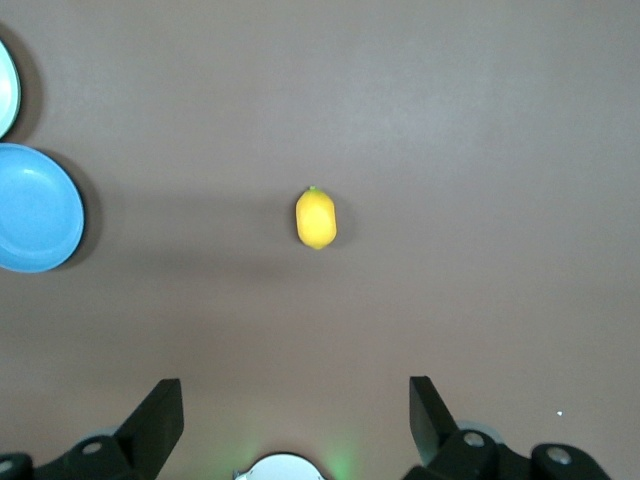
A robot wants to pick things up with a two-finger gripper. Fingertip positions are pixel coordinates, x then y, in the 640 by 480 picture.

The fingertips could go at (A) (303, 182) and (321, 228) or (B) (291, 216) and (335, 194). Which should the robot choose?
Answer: B

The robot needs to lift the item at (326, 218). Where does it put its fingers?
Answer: [[290, 220], [342, 214]]

